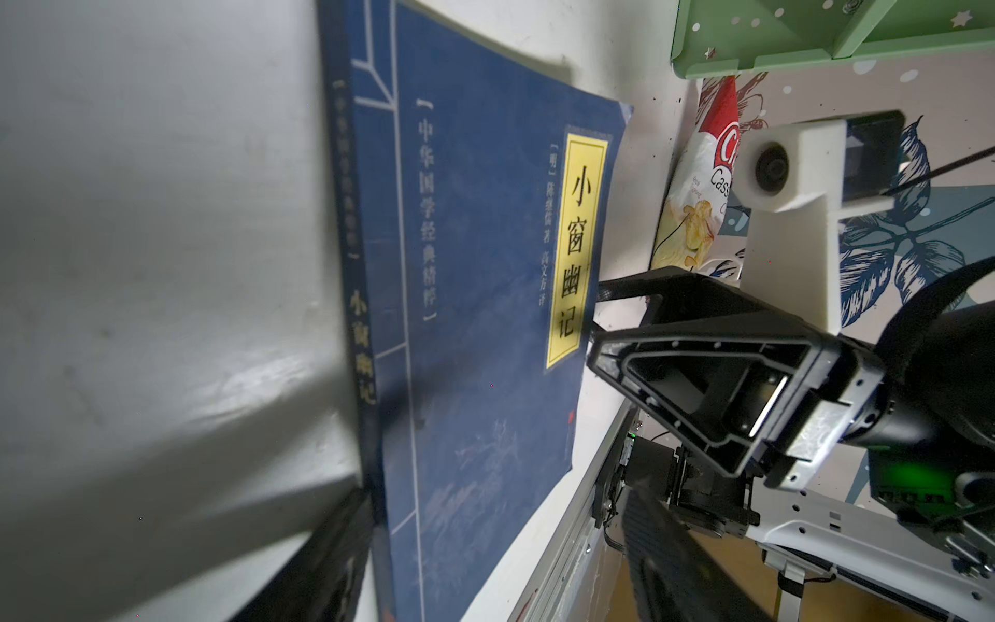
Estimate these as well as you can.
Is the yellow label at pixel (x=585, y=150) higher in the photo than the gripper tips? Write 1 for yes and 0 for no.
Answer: 1
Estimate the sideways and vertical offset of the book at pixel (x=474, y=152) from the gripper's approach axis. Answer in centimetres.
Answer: Left by 0.4 centimetres and up by 8.0 centimetres
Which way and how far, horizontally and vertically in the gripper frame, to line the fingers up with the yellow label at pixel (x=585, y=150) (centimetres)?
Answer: Right by 3.8 centimetres and up by 7.6 centimetres
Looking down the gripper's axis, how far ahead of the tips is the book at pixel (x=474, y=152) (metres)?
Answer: About 0.038 metres
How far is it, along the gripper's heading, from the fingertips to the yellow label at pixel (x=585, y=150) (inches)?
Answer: About 3.6 inches
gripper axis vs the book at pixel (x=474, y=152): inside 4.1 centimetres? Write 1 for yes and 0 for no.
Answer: 0
